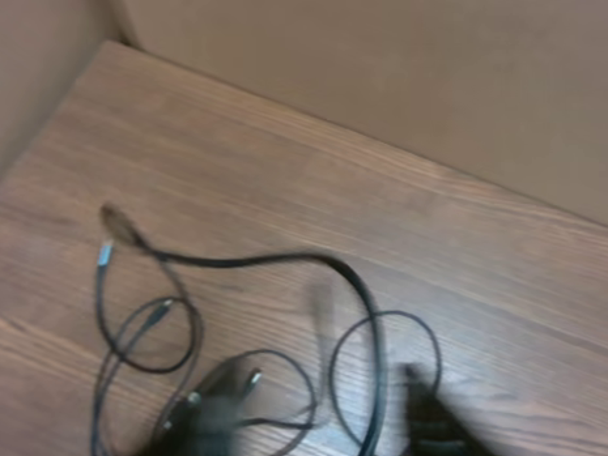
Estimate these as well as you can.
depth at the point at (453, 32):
39.0 cm
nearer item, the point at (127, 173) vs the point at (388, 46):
the point at (388, 46)
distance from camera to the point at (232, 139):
57.0 cm
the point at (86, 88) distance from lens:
58.7 cm
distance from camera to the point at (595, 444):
45.2 cm
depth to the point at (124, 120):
57.2 cm
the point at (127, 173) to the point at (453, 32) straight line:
40.9 cm
